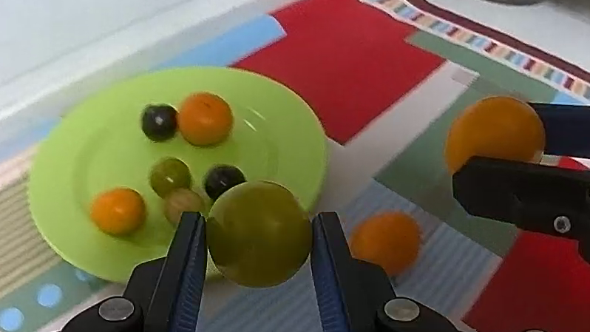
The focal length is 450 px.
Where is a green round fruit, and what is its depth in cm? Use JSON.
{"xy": [256, 229], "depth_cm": 11.2}
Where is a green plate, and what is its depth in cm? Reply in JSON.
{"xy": [100, 149], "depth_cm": 34.6}
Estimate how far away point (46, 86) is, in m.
0.359
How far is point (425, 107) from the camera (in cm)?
37.6
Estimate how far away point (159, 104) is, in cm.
34.9
